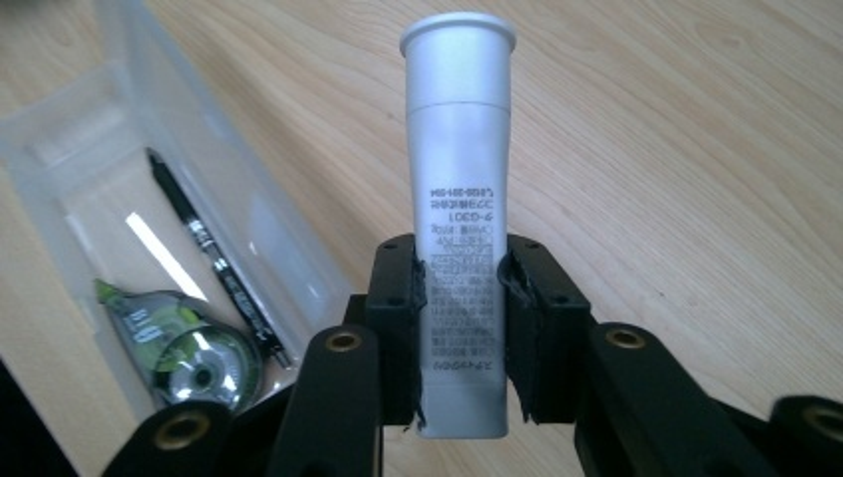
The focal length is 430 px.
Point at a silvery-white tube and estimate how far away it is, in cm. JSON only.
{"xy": [458, 44], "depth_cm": 8.7}
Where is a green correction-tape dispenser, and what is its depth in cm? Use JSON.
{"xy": [197, 360], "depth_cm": 20.0}
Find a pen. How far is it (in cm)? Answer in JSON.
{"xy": [271, 344], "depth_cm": 21.4}
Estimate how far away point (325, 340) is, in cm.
7.0
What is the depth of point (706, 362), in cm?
21.0
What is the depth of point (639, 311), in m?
0.22
